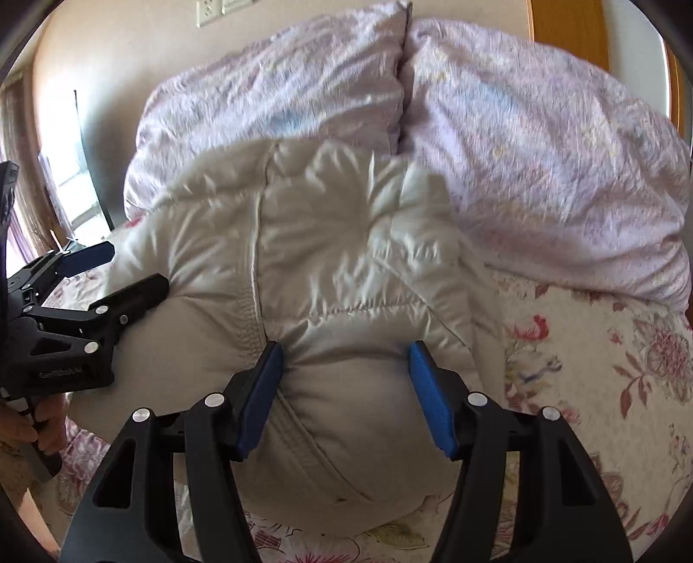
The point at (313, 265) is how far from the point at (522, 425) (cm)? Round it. Close to 12 cm.
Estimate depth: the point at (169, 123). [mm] It's 372 mm away.
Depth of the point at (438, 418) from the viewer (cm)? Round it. It's 7 cm away.
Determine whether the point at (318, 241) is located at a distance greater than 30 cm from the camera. No.
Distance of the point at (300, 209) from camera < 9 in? Yes.
